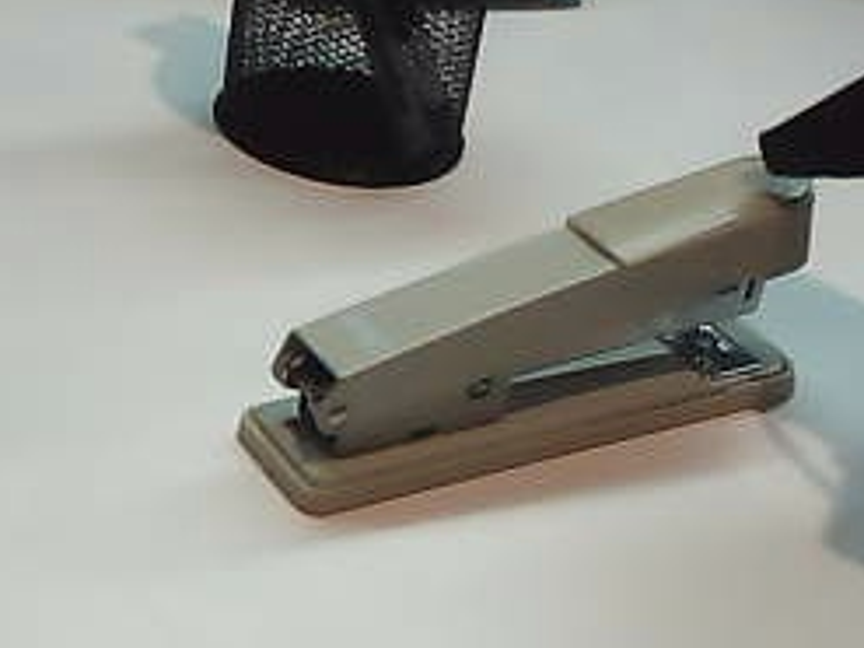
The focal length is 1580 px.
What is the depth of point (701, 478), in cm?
39.7
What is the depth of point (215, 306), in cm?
42.3
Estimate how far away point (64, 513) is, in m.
0.345
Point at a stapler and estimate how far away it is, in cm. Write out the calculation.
Location: (596, 331)
Edges: (504, 251), (571, 450)
Size in pixels = sqrt((571 - 504)^2 + (450 - 251)^2) = 210 px
True size ≈ 5.2 cm
Depth = focal length * true size / size in pixels = 1580 * 5.2 / 210 = 39.1 cm
